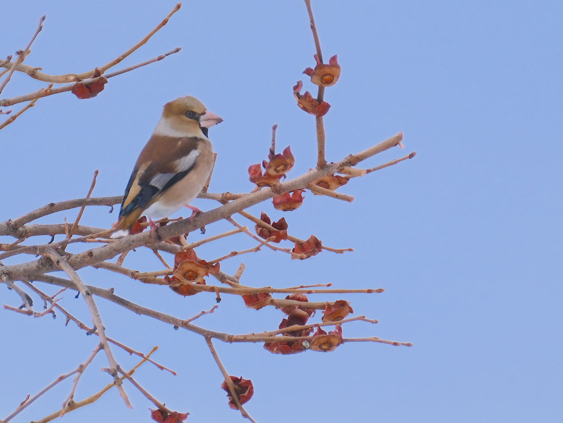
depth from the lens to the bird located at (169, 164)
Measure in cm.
86.0 cm
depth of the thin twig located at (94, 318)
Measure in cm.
66.5 cm
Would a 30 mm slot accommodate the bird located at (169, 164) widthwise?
no
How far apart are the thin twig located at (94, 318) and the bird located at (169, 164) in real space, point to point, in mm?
236 mm
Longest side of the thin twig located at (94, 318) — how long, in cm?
14.0 cm
